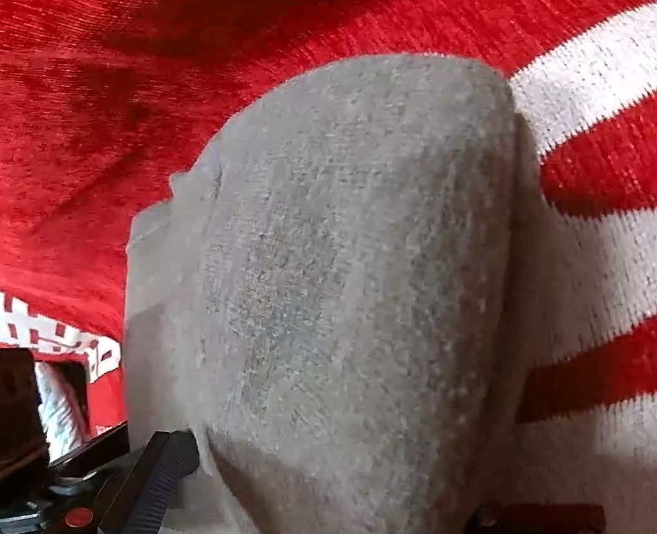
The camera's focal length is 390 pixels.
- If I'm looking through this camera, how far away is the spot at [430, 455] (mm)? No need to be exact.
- 71 mm.
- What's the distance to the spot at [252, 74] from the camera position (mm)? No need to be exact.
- 177 mm.
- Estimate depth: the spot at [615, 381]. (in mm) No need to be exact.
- 71 mm.
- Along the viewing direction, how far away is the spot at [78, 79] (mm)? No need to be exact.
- 151 mm.
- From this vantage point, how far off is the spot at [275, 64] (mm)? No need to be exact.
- 167 mm.
